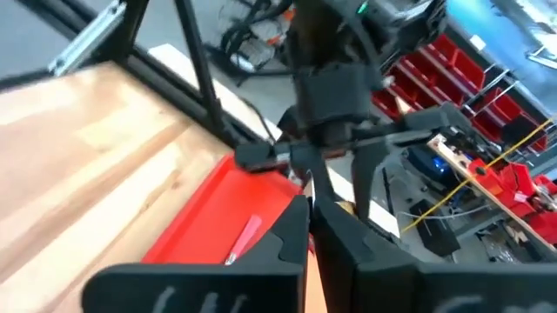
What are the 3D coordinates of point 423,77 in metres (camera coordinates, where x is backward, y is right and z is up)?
(-3.703, 1.918, 1.076)

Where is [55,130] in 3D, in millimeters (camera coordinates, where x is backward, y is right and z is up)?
(-357, -287, 36)

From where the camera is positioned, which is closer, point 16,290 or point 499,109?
point 16,290

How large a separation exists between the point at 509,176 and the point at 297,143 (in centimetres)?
277.4

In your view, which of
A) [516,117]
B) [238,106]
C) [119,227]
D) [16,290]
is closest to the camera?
[16,290]

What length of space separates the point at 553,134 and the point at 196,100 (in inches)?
197.43

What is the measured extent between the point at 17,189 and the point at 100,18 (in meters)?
0.301

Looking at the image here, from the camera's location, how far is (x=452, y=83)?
3.694 meters

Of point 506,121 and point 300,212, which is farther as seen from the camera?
point 506,121

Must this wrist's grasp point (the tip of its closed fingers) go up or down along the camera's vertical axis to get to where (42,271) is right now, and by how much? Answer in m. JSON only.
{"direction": "down", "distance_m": 0.086}

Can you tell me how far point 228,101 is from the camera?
638mm

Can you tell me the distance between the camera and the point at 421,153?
9.801ft

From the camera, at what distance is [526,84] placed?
3.862m

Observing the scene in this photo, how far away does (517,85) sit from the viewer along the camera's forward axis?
12.235 feet

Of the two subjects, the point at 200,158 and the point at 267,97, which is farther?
the point at 267,97

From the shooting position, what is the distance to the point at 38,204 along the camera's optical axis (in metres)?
0.291

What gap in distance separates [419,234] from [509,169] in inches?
37.00

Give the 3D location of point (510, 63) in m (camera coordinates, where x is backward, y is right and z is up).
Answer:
(-3.847, 3.205, 1.316)

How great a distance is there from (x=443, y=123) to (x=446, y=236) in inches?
109.62

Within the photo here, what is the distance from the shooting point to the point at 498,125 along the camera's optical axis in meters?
3.825

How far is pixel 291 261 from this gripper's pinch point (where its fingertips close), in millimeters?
51

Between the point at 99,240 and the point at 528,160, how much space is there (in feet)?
16.898

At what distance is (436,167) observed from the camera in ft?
9.912

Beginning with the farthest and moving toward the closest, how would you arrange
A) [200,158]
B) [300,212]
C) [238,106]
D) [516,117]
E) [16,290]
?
[516,117], [238,106], [200,158], [16,290], [300,212]

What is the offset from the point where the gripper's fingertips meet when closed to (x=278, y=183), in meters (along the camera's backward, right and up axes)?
(-0.430, -0.012, -0.028)

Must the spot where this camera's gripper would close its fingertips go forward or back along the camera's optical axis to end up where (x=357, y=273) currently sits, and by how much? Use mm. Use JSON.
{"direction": "back", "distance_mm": 53}

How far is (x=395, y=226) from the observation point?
0.700 meters
